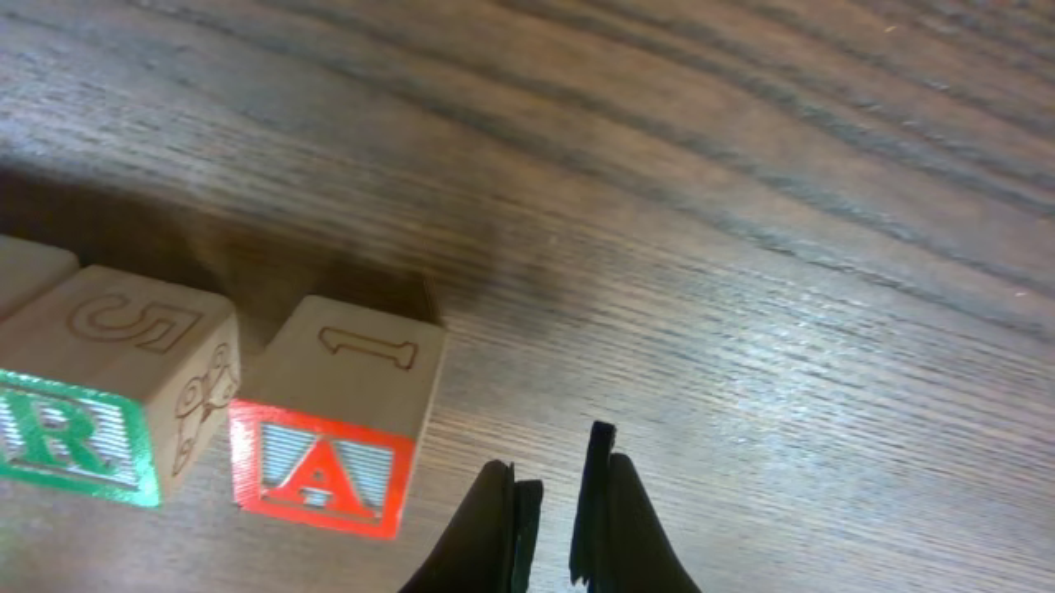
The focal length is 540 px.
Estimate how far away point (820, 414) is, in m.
0.118
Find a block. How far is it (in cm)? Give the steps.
Location: (119, 348)
Edges: (90, 495), (135, 276)
Span in the image = sqrt((135 - 90)^2 + (495 - 276)^2) = 224 px
Real span ≈ 4.1 cm
Depth = focal length * real span / span in the image = 540 * 4.1 / 224 = 9.9 cm
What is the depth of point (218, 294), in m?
0.108
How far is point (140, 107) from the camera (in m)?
0.088
